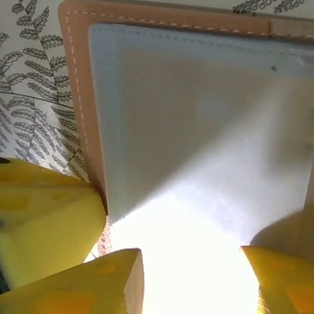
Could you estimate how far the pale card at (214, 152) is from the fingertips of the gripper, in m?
About 0.029 m.
